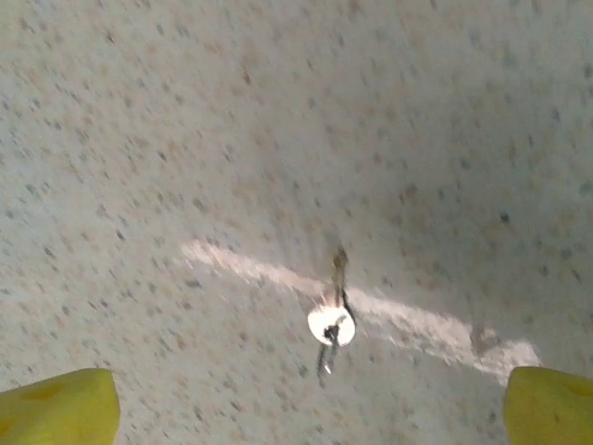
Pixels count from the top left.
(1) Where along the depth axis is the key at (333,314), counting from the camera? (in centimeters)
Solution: 14.8 cm
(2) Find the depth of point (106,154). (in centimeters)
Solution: 16.9 cm
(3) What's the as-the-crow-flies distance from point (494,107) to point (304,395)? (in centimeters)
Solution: 10.7 cm
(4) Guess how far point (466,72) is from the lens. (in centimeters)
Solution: 12.1 cm
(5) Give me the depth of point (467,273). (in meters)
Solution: 0.131 m
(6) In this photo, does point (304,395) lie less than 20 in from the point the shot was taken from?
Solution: yes
